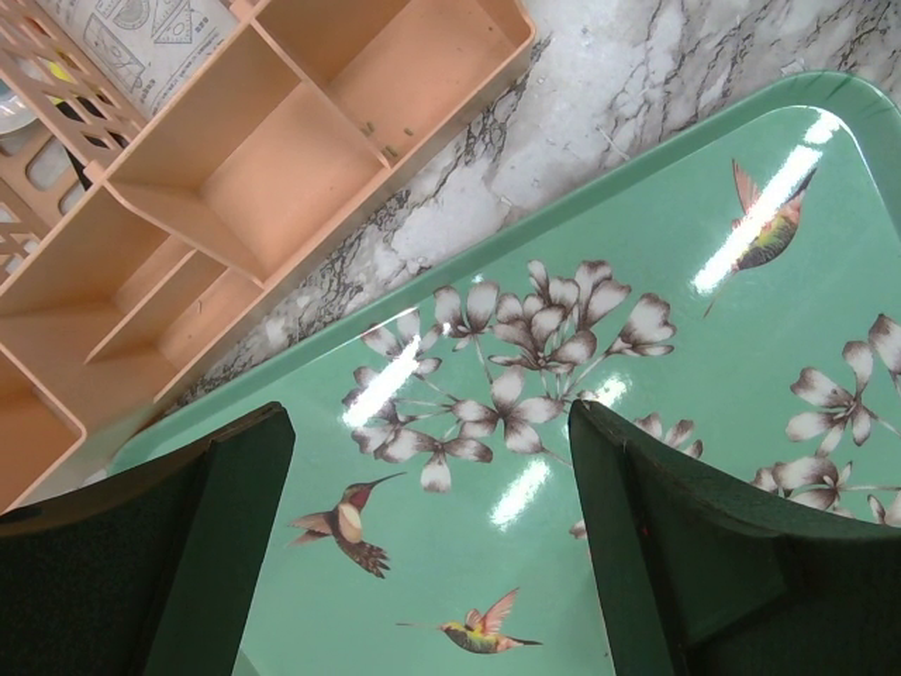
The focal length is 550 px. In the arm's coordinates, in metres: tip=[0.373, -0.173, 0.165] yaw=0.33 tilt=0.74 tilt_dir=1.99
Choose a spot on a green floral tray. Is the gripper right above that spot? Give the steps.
Green floral tray: pixel (708, 292)
Going straight down, the gripper lands at: (462, 342)
Gap right in the image: about 0.123 m
Gap up in the image: about 0.026 m
Image right, in the arm's axes = (cos(yaw), sin(yaw)) = (cos(0.33), sin(0.33)) = (0.946, 0.324)
Image up, in the arm's axes = (-sin(yaw), cos(yaw)) = (-0.324, 0.946)
Move = gap right * image right + gap up * image up = 0.123 * (0.946, 0.324) + 0.026 * (-0.324, 0.946) = (0.108, 0.064) m
New position = tip + move = (0.373, -0.173) + (0.108, 0.064) = (0.481, -0.109) m
Distance to move = sqrt(0.108^2 + 0.064^2) = 0.126 m
Lined up (within 0.02 m)? 0.126 >= 0.02, so no
